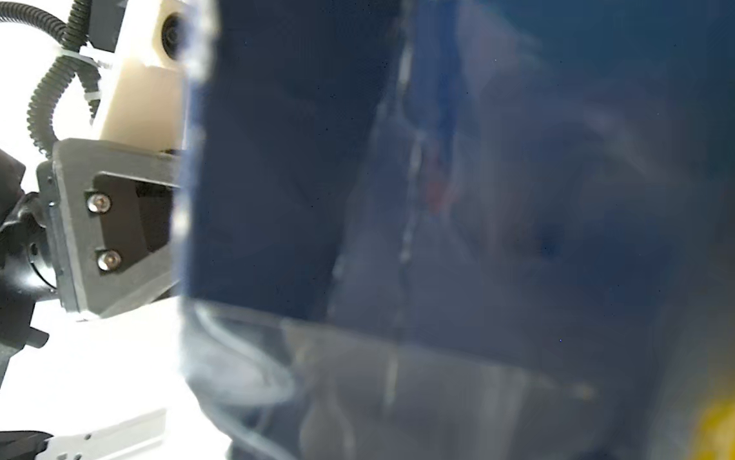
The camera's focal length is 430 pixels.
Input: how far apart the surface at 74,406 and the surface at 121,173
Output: That's roughly 28.7 inches.
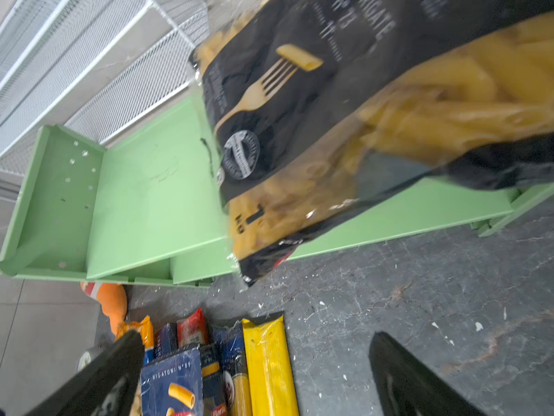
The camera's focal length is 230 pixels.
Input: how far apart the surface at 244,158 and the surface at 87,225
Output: That's roughly 12.0 inches.
